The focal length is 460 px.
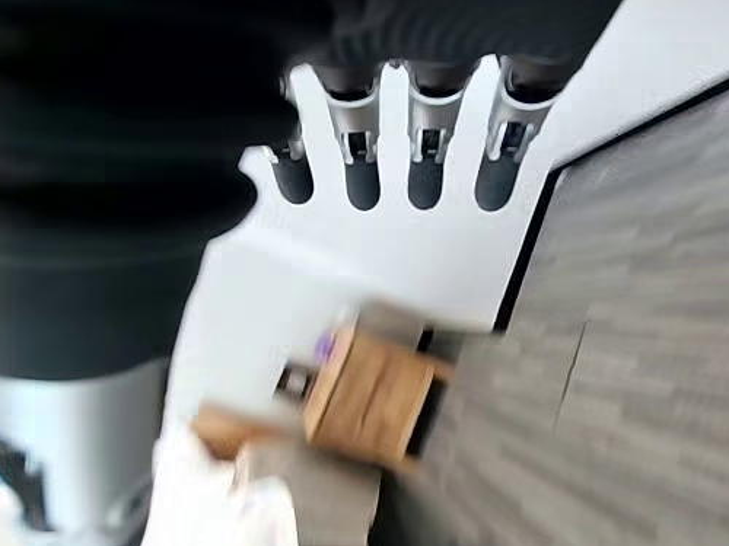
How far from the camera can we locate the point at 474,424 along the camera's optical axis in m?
1.28

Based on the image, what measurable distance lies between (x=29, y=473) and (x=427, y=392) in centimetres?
154.3

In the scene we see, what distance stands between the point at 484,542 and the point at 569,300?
1.929ft

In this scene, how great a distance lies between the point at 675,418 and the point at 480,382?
0.63 meters

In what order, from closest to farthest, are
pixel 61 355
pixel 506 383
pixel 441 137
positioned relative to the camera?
pixel 61 355 < pixel 441 137 < pixel 506 383

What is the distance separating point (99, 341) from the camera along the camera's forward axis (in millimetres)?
67

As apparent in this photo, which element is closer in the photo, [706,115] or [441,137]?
[441,137]

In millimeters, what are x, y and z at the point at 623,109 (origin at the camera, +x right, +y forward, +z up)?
(633, 1134, 399)

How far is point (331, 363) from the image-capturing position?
155.2 cm

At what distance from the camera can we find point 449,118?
0.450ft

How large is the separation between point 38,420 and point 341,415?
4.689ft

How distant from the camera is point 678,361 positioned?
0.78 m

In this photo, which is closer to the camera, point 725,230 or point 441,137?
point 441,137

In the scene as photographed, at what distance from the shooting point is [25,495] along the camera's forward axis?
0.08 metres

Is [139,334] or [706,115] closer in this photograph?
[139,334]

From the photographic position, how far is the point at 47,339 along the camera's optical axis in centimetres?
6.4

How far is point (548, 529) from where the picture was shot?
34.44 inches

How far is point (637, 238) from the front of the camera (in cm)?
100.4

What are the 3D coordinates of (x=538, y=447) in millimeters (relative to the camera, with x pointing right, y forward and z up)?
(378, 1002, -378)

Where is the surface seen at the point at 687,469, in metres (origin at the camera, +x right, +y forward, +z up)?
(0.481, 0.690, -0.293)

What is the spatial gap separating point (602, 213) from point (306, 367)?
3.674 feet

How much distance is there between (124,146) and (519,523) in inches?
43.40

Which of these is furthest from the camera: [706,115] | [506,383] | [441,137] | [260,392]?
[260,392]
